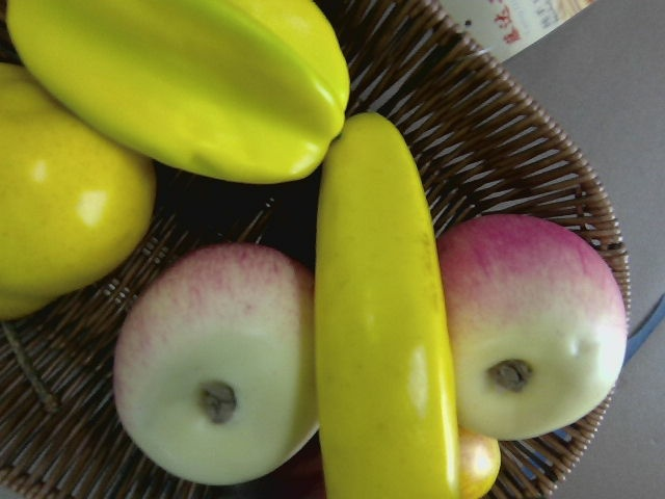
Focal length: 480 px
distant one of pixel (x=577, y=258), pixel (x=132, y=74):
pixel (x=577, y=258)
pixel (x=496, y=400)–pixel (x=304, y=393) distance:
6 centimetres
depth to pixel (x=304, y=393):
15 centimetres
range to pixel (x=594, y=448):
27 centimetres
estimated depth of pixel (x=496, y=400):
16 centimetres
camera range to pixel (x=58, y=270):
14 centimetres
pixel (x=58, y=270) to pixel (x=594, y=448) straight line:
28 centimetres
